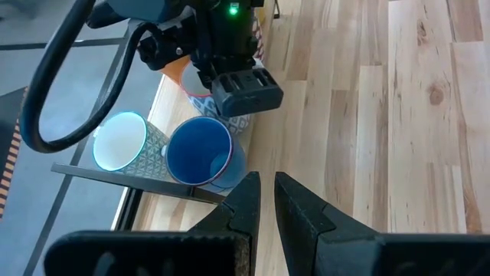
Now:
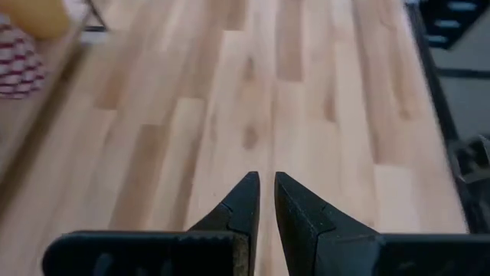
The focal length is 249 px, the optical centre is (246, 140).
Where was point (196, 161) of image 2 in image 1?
[387, 116]
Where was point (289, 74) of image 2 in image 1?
[466, 34]
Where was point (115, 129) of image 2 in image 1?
[311, 95]
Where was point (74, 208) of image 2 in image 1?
[295, 153]
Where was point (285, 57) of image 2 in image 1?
[459, 17]
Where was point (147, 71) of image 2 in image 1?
[324, 46]
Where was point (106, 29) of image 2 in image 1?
[280, 16]
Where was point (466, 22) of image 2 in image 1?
out of view
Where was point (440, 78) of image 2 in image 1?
out of view
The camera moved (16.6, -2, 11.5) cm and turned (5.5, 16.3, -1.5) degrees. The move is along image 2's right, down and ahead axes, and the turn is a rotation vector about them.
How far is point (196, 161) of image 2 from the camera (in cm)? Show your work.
Same point in image 1: (387, 116)
Lens distortion: small
Corrected for the turn = (387, 116) rotated by (-5.5, -16.3, 1.5) degrees = (304, 144)
Disparity in x = 304 - 196 = 108 px
Pixels from centre = 304 - 246 = 58 px
Depth = (focal length × move right - pixels from centre × move ahead) / disparity = (249 × 16.6 - 58 × 11.5) / 108 = (4133.4 - 667) / 108 = 3466.4 / 108 = 32.1 cm
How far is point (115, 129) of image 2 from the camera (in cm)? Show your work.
Same point in image 1: (311, 95)
Lens distortion: small
Corrected for the turn = (311, 95) rotated by (-5.5, -16.3, 1.5) degrees = (239, 121)
Disparity in x = 239 - 115 = 124 px
Pixels from centre = 239 - 246 = -7 px
Depth = (focal length × move right - pixels from centre × move ahead) / disparity = (249 × 16.6 - (-7) × 11.5) / 124 = (4133.4 - (-80.5)) / 124 = 4213.9 / 124 = 34.0 cm
